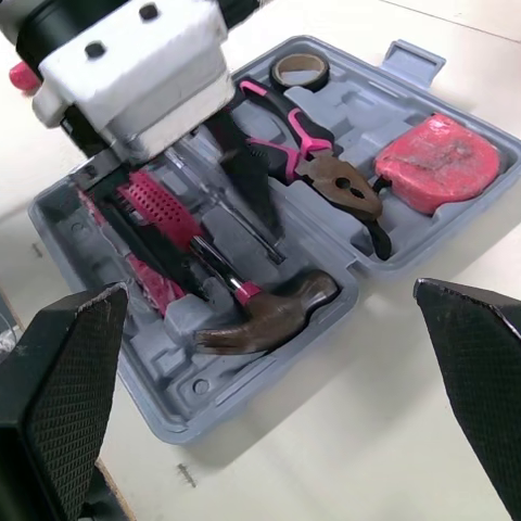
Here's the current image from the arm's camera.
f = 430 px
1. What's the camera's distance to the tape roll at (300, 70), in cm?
32.8 centimeters
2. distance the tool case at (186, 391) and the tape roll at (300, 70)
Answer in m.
0.253 meters
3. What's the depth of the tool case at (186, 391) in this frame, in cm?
20.7 centimeters
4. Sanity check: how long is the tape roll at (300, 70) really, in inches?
1.7 inches
